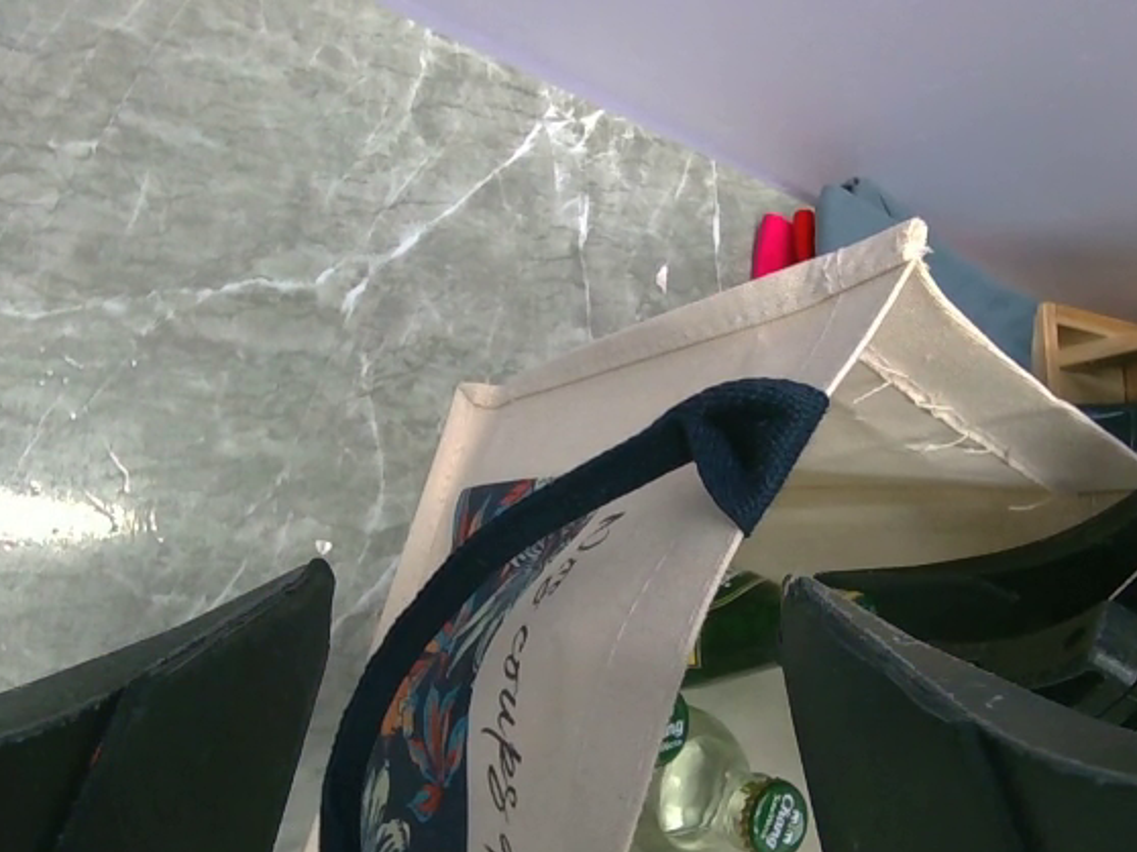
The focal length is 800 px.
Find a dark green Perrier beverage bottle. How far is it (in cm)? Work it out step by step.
Location: (738, 632)
Endpoints: (728, 676), (753, 575)
Size in the image = √((753 − 728)² + (676 − 575)²) = 104 px
Real size ≈ 4.7 cm
Distance = focal length × real size ÷ size in the image = 800 × 4.7 ÷ 104 = 36.2 cm
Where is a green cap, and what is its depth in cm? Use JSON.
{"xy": [775, 816], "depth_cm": 27.2}
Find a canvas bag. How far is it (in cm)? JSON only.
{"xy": [942, 457], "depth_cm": 26.7}
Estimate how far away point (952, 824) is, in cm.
7.9
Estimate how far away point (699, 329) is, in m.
0.25
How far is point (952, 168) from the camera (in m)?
0.51
